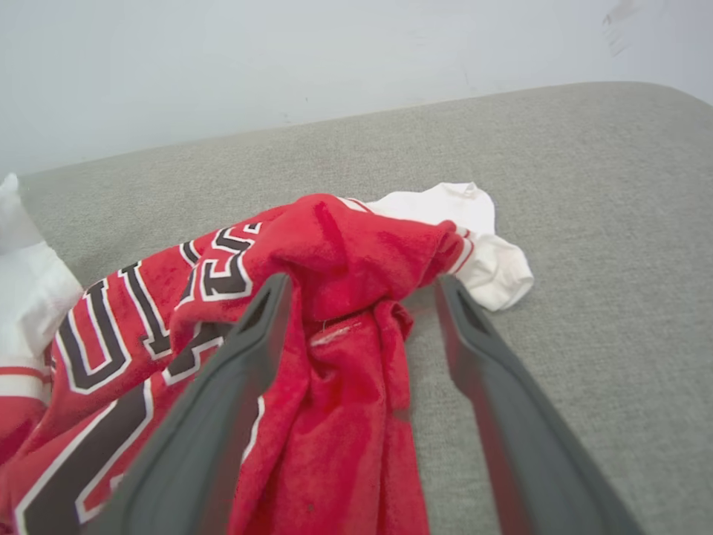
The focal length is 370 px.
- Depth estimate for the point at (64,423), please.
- 5.8 in
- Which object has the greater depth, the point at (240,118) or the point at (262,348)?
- The point at (240,118)
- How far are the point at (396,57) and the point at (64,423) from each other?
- 20.9 in
